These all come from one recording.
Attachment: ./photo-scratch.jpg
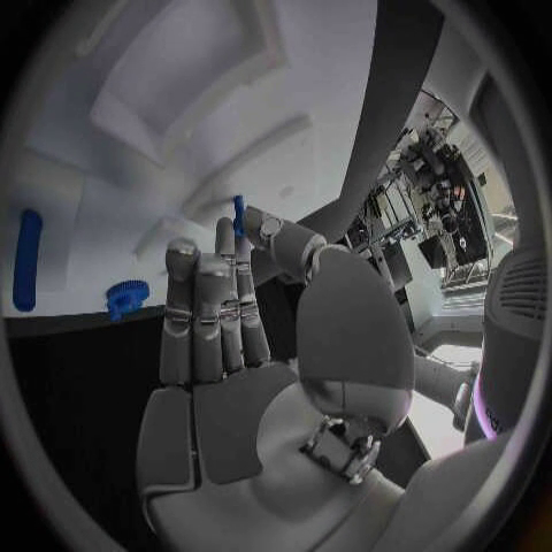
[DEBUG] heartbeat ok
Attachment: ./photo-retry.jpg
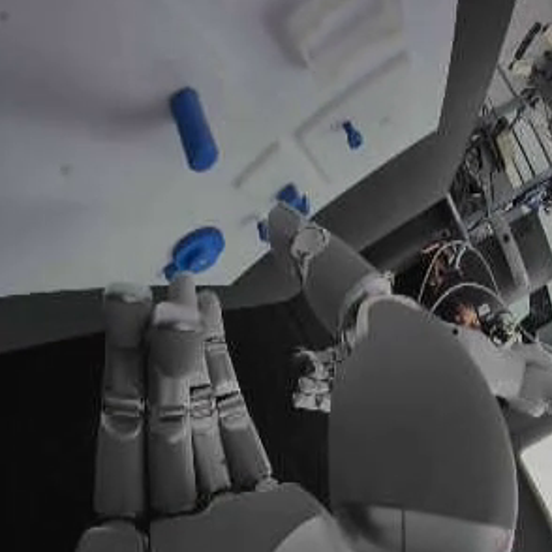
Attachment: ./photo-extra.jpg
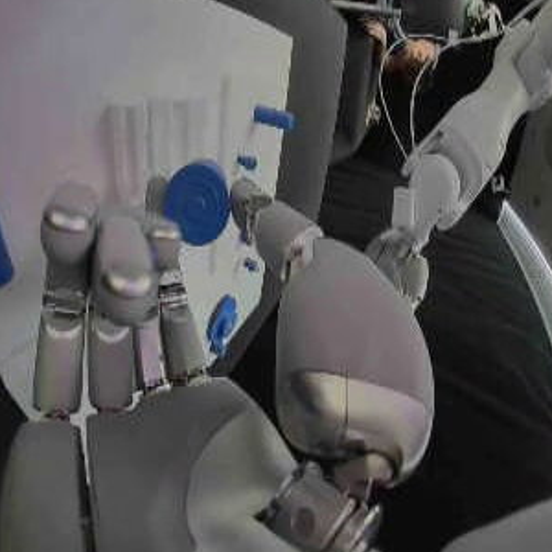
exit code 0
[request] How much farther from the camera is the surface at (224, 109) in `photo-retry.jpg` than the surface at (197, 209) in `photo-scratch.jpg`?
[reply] 1.8 in
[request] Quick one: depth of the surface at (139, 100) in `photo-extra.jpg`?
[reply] 4.8 in
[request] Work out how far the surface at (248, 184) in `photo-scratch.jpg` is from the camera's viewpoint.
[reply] 4.6 in
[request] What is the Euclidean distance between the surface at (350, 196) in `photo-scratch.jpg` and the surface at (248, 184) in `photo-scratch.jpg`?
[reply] 8.2 in
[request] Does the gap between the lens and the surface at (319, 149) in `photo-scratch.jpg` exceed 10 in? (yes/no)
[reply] no
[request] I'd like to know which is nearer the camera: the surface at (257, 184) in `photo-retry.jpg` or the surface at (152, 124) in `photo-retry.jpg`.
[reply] the surface at (152, 124) in `photo-retry.jpg`
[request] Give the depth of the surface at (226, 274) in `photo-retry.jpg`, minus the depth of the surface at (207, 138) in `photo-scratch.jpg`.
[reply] 13.3 in
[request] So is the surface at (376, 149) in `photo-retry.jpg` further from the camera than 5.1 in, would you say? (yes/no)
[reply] yes
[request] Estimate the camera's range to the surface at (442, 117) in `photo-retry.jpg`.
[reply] 10.8 in
